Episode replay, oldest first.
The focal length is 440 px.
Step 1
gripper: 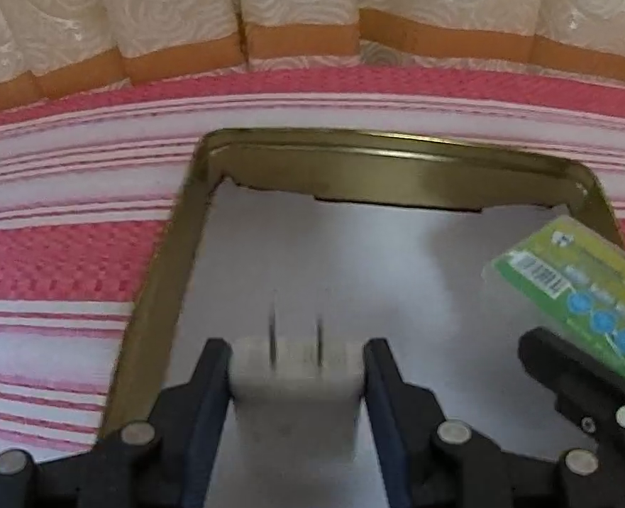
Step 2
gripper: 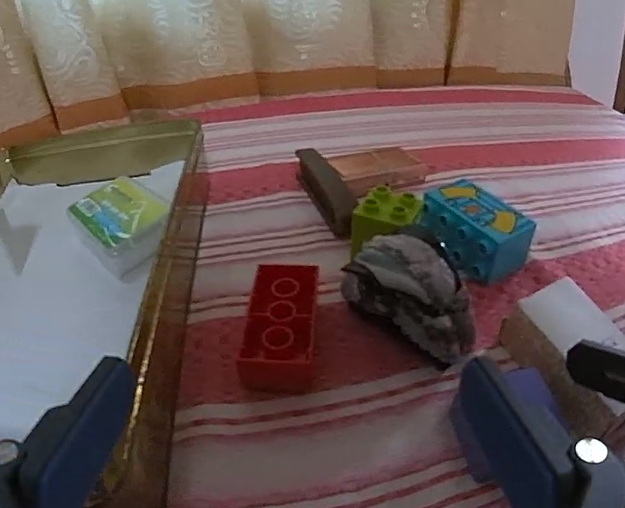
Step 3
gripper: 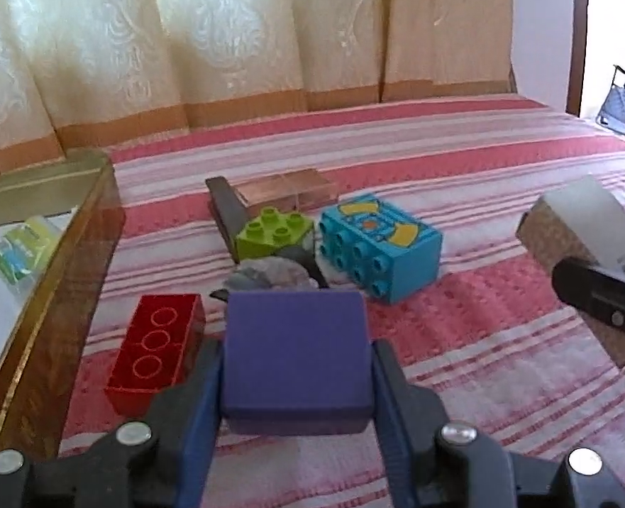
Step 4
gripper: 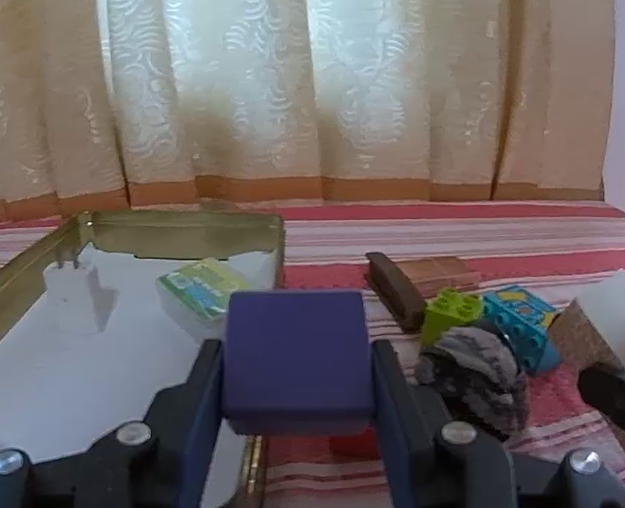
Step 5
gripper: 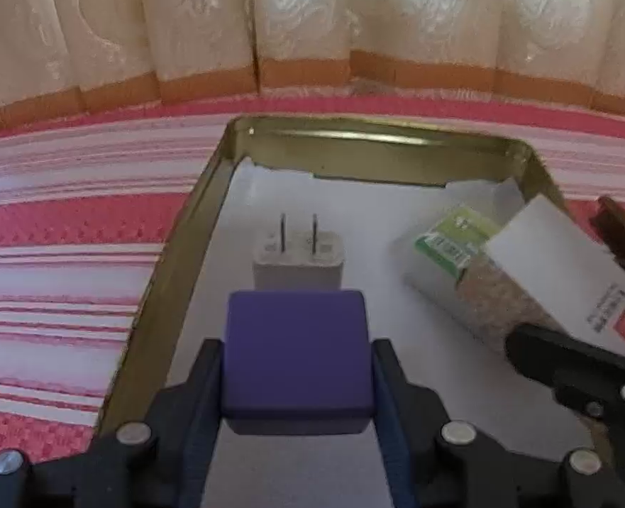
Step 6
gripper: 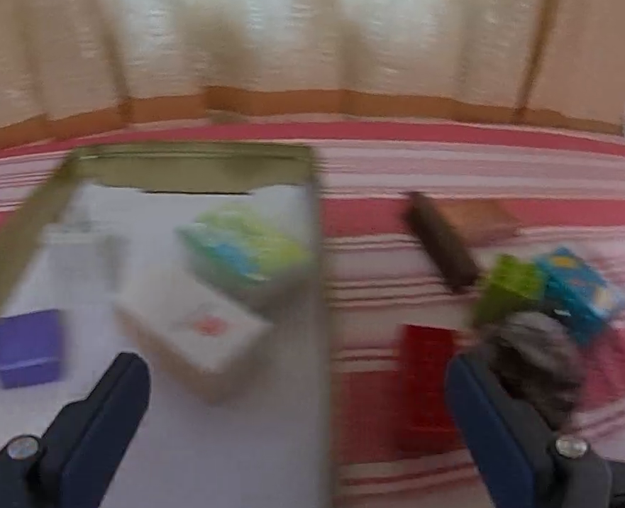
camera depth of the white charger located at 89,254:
8.5 inches
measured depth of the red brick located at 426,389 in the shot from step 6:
7.5 inches
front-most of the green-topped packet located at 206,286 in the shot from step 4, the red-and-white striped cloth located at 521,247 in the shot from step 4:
The green-topped packet
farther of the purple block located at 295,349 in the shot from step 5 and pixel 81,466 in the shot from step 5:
The purple block located at 295,349 in the shot from step 5
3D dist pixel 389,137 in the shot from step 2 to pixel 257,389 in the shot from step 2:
11.7 inches
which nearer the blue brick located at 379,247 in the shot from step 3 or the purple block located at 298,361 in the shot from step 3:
The purple block
